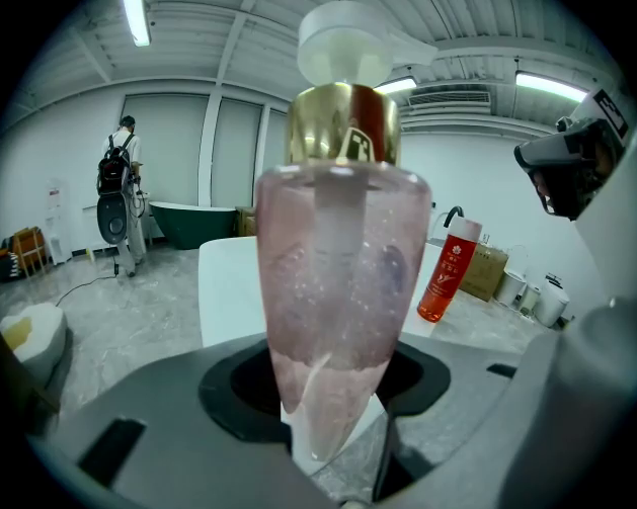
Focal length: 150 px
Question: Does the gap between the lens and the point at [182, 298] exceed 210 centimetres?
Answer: No

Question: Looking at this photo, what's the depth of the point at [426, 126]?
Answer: 211 centimetres

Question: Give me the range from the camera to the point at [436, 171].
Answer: 229 centimetres

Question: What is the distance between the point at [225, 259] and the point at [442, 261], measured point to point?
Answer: 57 centimetres

